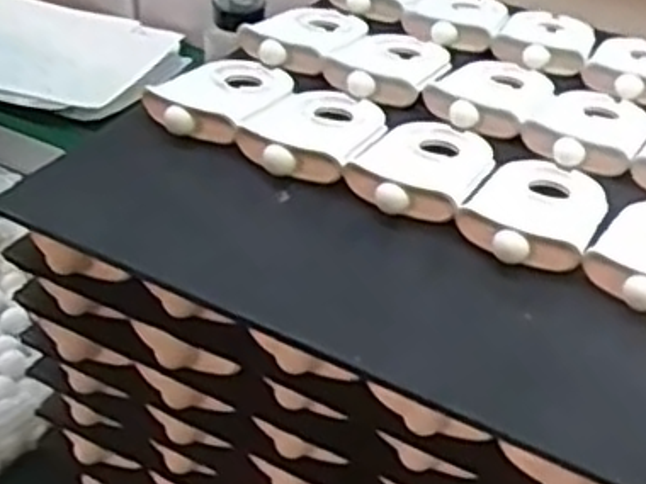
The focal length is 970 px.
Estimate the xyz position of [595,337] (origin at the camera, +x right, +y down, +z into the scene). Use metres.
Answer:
(0.112, 0.039, 0.392)

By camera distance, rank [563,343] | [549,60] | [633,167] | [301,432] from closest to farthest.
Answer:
[563,343]
[301,432]
[633,167]
[549,60]

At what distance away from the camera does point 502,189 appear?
0.462 m

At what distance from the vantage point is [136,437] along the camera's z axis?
493mm

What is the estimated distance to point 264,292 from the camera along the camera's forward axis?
0.399m

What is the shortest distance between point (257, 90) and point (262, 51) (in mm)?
32

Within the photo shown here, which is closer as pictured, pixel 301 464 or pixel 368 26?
pixel 301 464

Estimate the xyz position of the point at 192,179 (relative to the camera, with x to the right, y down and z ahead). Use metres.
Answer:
(-0.060, -0.030, 0.461)

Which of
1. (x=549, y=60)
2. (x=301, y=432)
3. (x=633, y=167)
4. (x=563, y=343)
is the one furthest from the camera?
(x=549, y=60)

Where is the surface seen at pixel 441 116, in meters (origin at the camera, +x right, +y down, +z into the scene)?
(0.065, -0.069, 0.528)

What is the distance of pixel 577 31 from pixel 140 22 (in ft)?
1.588

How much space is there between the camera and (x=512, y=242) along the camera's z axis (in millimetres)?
418

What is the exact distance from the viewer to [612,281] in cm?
41.4

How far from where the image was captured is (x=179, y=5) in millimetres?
966

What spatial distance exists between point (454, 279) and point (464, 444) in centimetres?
7.4

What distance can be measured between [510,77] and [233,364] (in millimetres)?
242

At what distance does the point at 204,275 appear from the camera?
1.335ft

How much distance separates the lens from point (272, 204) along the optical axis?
0.450 metres

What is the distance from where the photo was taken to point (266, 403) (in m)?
0.430

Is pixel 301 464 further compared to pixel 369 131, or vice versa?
pixel 369 131

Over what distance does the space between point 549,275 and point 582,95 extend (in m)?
0.161

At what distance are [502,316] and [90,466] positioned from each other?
0.807 feet

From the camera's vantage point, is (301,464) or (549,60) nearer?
(301,464)
